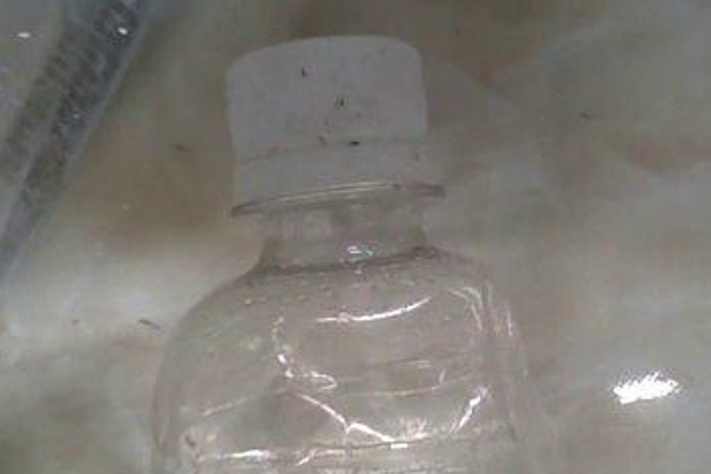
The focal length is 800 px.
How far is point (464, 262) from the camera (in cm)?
14.7
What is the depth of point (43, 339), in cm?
15.3
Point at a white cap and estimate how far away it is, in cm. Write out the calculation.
Location: (325, 112)
Endpoints: (231, 126), (426, 105)
Size in the image = √((426 - 231)² + (126 - 105)²) = 196 px
True size ≈ 2.9 cm
Distance = focal length · true size / size in the image = 800 · 2.9 / 196 = 11.8 cm
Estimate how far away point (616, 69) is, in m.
0.136
